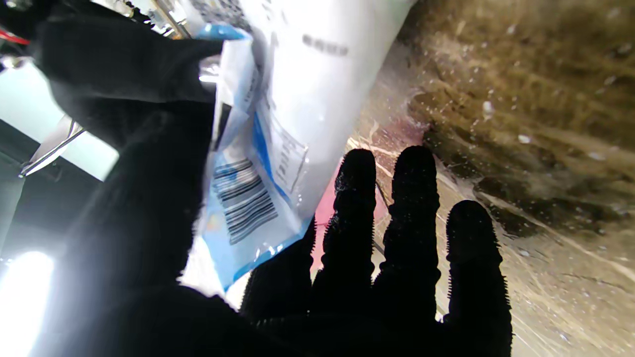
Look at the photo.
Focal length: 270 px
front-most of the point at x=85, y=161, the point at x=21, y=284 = The point at x=21, y=284.
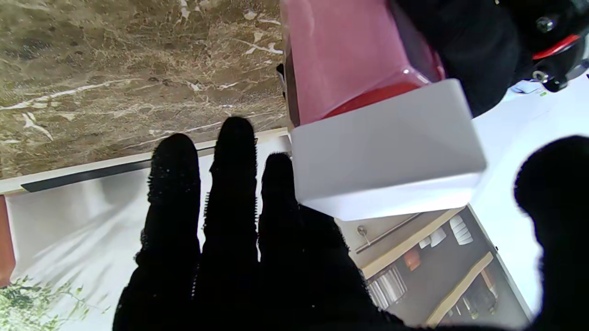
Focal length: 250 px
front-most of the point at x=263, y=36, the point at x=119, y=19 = The point at x=119, y=19.
